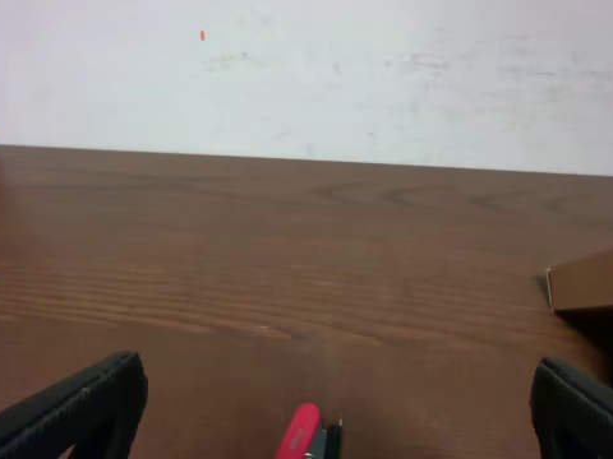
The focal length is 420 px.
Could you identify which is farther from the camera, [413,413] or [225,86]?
[225,86]

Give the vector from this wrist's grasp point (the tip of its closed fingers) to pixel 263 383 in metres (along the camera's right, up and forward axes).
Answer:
(-0.035, -0.074, 0.199)

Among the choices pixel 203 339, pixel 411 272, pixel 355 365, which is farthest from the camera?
pixel 411 272

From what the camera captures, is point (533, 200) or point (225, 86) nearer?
point (533, 200)

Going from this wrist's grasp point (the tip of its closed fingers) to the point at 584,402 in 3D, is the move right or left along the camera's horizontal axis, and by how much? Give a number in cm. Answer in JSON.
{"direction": "right", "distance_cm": 4.6}

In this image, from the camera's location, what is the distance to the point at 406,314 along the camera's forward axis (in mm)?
350

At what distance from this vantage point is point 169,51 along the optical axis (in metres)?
0.57

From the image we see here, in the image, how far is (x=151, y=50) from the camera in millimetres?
573

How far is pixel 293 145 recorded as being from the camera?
0.62 m

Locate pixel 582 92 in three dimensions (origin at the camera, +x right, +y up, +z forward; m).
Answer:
(0.370, 0.184, 0.526)

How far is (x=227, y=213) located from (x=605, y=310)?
0.38m

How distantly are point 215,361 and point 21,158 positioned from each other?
0.52 m

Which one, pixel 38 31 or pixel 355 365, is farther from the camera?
pixel 38 31

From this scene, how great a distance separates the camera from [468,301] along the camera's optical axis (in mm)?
362

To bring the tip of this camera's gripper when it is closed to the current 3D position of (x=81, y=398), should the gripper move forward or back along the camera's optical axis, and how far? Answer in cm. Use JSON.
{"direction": "back", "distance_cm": 1.8}

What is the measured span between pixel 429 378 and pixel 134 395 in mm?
246

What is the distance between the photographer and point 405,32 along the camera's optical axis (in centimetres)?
51.8

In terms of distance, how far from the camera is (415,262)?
16.18 inches

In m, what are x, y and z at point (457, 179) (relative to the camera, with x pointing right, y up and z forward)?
(0.213, 0.071, 0.570)

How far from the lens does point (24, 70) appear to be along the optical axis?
610 mm

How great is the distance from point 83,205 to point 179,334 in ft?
0.87

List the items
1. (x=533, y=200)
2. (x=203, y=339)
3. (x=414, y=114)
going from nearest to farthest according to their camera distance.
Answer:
(x=203, y=339)
(x=533, y=200)
(x=414, y=114)

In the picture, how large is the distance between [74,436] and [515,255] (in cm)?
43.1

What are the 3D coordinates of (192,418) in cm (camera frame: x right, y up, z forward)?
(-7.3, -12.2, 27.2)

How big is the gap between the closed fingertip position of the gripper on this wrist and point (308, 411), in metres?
0.17

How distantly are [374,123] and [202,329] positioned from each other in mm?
383

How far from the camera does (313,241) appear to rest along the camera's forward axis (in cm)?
44.4
